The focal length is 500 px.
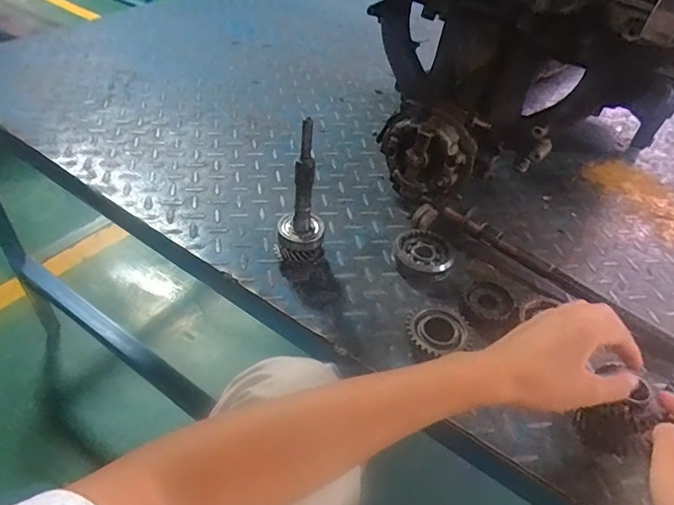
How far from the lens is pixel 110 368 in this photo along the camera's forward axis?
4.048ft

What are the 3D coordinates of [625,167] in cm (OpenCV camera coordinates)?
(45.5, -13.4, 79.0)

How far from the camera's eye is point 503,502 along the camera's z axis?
1076 millimetres

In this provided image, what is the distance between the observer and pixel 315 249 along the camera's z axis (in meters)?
0.562

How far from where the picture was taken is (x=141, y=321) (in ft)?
5.021

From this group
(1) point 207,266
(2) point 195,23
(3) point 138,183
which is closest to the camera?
(1) point 207,266

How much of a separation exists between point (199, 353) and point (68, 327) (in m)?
0.427

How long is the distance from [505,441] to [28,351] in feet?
4.674

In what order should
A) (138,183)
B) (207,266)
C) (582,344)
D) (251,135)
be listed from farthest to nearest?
(251,135)
(138,183)
(207,266)
(582,344)

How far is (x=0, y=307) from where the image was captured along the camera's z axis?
1.453 meters

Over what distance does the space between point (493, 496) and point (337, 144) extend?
831mm

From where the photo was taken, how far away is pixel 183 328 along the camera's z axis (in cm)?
145.3

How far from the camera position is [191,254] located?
594 millimetres

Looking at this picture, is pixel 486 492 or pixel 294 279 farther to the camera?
pixel 486 492

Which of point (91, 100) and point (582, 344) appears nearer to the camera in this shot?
point (582, 344)

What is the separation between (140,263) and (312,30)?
961 millimetres

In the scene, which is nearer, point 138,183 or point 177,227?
point 177,227

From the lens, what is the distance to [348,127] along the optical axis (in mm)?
817

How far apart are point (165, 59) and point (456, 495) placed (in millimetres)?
1084

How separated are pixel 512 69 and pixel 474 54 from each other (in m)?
0.052

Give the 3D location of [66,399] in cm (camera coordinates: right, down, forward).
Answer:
(-64.8, 35.2, 119.9)

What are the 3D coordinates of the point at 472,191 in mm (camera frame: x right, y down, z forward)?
(191, -87, 708)

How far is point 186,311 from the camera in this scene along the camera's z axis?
59.40 inches
